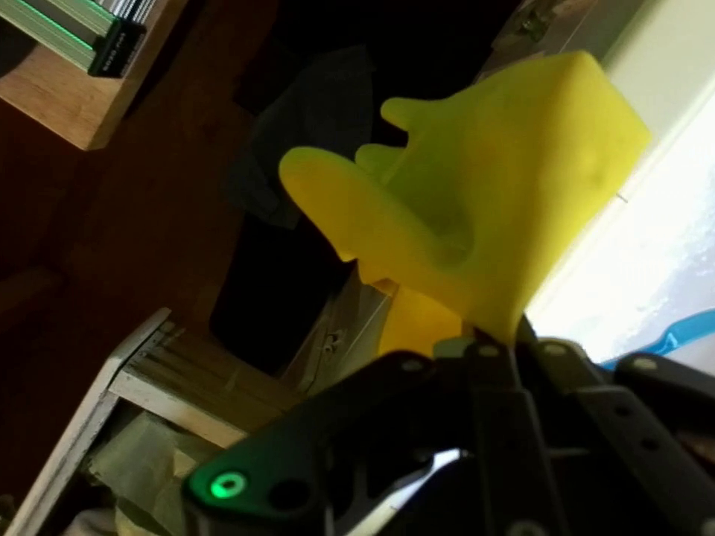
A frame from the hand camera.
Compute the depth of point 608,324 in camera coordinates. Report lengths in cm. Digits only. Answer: 47.2
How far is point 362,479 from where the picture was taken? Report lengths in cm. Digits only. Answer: 10.7
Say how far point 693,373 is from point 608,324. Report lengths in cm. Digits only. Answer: 38.9
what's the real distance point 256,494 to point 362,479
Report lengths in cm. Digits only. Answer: 2.9
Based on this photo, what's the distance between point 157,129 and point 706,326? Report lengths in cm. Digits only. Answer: 105.6
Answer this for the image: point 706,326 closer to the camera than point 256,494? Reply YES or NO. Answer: NO.
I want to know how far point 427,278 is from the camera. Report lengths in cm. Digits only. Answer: 14.8
